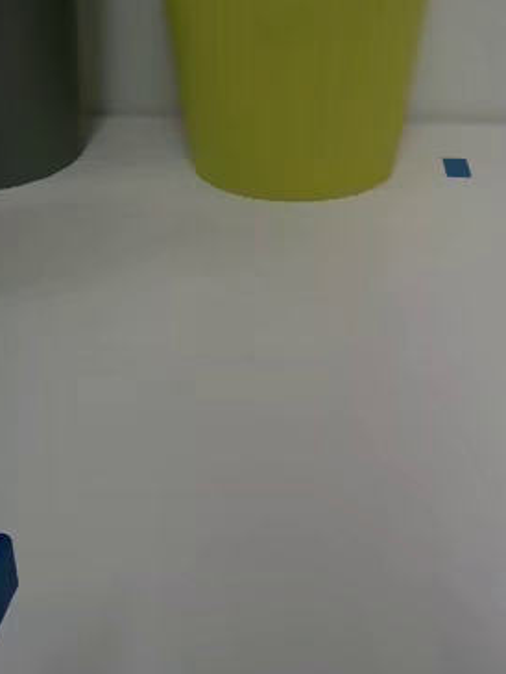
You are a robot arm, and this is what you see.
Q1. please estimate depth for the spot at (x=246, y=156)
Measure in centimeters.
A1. 50 cm

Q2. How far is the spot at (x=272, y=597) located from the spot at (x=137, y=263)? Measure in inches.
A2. 10 in

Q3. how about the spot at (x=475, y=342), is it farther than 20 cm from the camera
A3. yes

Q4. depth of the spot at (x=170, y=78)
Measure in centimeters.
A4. 64 cm

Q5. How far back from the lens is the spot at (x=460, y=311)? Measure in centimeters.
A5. 39 cm

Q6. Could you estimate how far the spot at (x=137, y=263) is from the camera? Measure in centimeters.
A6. 44 cm

